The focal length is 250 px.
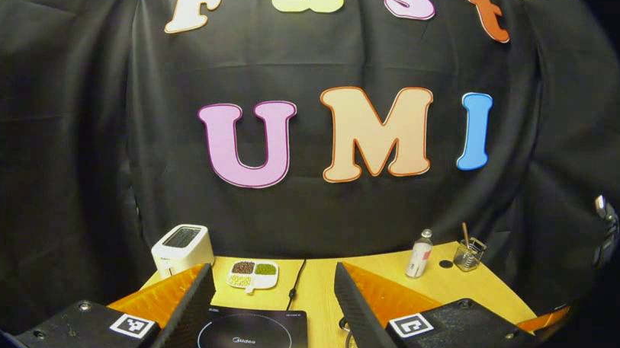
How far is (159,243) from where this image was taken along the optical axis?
56.9 centimetres

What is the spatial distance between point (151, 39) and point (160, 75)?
0.178 meters

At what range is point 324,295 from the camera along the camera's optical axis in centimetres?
62.0

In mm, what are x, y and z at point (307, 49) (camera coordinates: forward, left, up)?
(617, -5, 403)

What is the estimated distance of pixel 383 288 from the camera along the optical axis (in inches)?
4.53

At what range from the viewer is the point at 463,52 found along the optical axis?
0.623 metres

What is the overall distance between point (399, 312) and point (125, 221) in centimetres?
94.5

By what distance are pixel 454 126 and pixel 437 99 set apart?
11.6cm

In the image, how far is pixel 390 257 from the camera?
78.7 cm

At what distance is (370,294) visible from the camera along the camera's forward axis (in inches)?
4.40

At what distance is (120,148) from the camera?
2.198 feet

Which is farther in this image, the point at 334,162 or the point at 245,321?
the point at 334,162

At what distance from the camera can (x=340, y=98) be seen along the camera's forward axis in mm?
646

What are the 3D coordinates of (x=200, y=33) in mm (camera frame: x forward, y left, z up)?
(600, 336, 512)

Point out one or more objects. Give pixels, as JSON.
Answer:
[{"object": "cooktop", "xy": [251, 345]}]

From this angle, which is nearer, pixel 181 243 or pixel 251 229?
pixel 181 243

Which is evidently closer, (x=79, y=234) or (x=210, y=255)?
(x=79, y=234)

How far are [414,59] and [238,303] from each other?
956 mm
